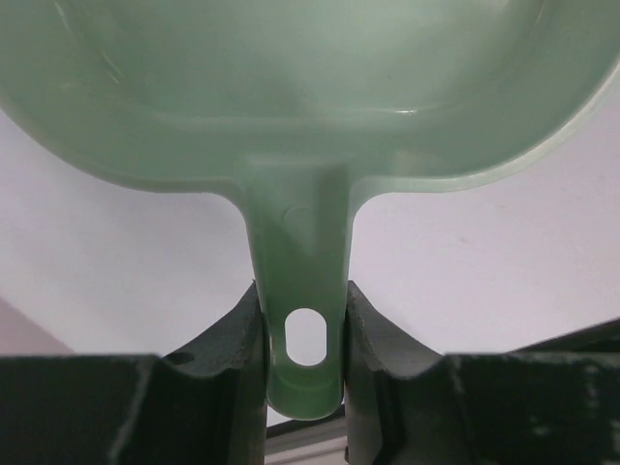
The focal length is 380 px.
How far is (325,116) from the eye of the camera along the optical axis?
0.105 meters

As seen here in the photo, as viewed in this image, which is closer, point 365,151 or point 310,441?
point 365,151

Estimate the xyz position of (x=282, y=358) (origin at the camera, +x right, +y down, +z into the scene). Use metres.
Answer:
(-0.009, 0.035, 0.107)

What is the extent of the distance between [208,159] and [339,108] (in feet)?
0.126

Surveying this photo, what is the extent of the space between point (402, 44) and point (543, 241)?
15.7 cm

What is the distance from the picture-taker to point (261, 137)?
0.101 metres

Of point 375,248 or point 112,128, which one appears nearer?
point 112,128

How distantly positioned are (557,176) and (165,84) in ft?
0.592

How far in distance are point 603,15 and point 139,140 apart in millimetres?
115

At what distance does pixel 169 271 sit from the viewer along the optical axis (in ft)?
0.887

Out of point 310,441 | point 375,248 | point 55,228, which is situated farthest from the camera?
point 310,441

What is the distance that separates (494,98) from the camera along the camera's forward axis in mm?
96

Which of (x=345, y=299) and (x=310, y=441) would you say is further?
(x=310, y=441)

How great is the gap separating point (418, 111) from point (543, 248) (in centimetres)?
14.9

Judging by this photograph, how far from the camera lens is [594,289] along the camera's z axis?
0.707ft

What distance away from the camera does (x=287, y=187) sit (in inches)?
3.55

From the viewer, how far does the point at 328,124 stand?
0.104 m

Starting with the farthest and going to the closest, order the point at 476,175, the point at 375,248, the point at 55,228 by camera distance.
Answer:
the point at 55,228
the point at 375,248
the point at 476,175

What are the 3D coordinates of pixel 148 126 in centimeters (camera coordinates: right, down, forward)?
(-4.5, -3.0, 10.3)

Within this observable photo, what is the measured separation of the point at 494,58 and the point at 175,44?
84 millimetres

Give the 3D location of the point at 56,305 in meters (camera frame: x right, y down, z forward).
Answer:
(-0.218, 0.059, 0.318)

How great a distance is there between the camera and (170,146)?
99 millimetres

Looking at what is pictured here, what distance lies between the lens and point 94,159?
87 mm
